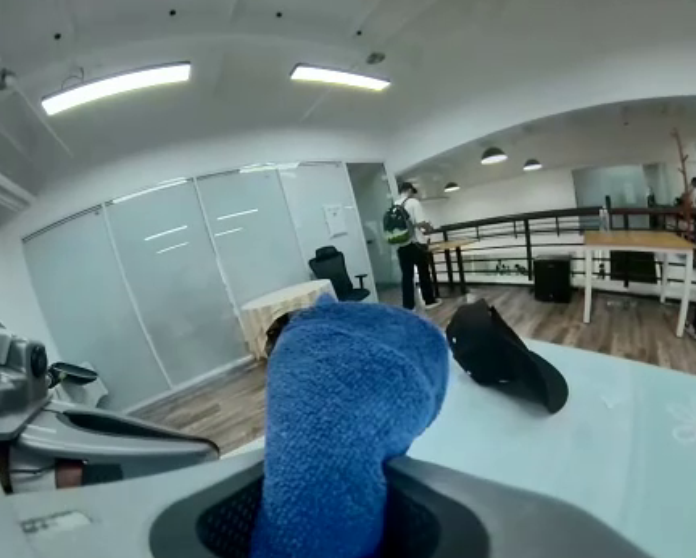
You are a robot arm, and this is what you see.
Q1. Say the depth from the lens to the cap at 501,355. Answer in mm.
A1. 332 mm.

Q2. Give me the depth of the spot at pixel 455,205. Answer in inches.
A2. 203.0 in.

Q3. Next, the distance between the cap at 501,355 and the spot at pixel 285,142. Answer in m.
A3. 3.584 m.

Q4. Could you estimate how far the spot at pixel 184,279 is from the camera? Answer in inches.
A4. 93.2 in.

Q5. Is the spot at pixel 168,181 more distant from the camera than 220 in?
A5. No.

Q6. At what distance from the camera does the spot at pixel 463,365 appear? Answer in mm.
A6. 405 mm.

